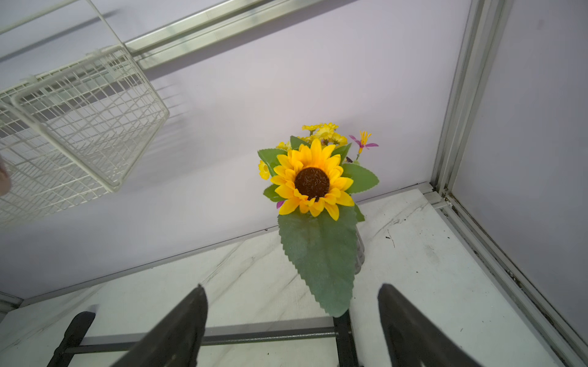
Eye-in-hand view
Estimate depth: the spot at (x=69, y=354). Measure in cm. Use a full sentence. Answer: In this image, the depth of the spot at (x=69, y=354) is roughly 42.2 cm.
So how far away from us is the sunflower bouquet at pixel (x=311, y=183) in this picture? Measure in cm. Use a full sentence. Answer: From the viewpoint of this photo, the sunflower bouquet at pixel (x=311, y=183) is 20.7 cm away.
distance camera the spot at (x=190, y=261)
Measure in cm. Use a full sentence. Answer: The z-distance from the camera to the spot at (x=190, y=261) is 50.1 cm.
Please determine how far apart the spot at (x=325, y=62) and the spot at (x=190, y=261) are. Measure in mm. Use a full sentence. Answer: The straight-line distance between the spot at (x=325, y=62) and the spot at (x=190, y=261) is 495 mm.
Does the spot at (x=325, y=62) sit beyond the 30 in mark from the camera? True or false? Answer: False.
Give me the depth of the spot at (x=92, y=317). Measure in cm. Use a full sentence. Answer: Measured from the camera, the spot at (x=92, y=317) is 46.9 cm away.
